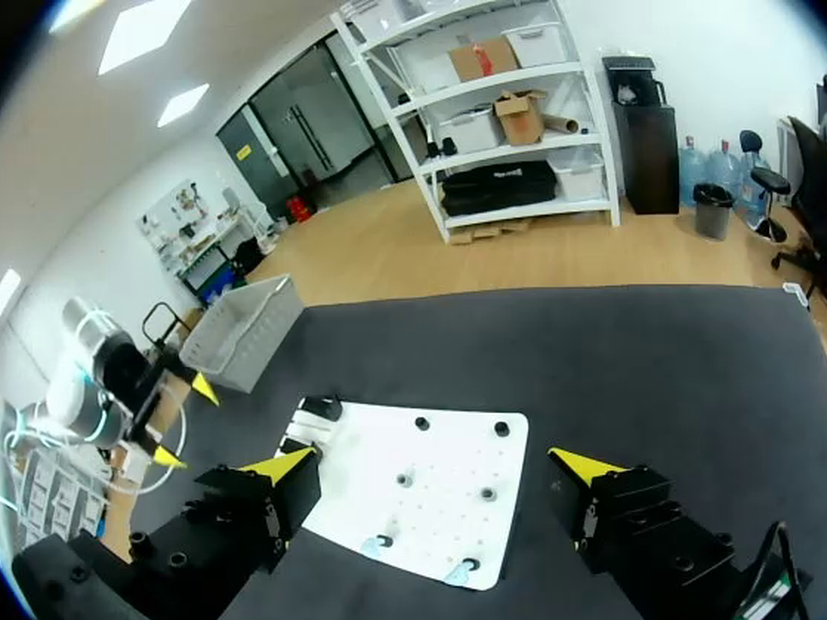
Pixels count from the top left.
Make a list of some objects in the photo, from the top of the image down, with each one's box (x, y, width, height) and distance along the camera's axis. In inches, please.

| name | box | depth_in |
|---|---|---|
| cardboard box | [494, 90, 52, 55] | 47.7 |
| black cabinet | [614, 102, 65, 113] | 48.9 |
| white plastic bin | [439, 104, 65, 50] | 54.4 |
| white metal shelf | [420, 130, 181, 43] | 52.3 |
| white plastic bin | [547, 146, 58, 55] | 57.2 |
| black bag | [442, 161, 114, 55] | 70.6 |
| white metal shelf | [445, 197, 167, 32] | 65.9 |
| white plastic bin | [180, 275, 125, 119] | 25.2 |
| white pegboard plate | [286, 402, 242, 188] | 10.1 |

